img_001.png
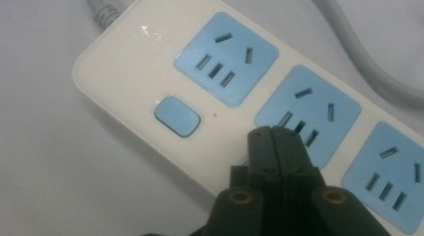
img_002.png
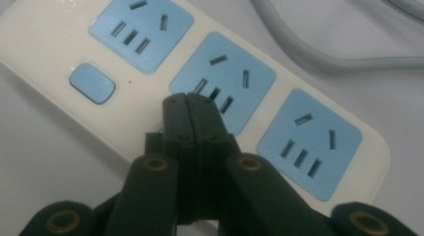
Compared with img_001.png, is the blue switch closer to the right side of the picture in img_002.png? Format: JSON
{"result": "no"}
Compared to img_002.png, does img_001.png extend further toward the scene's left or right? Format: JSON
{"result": "left"}
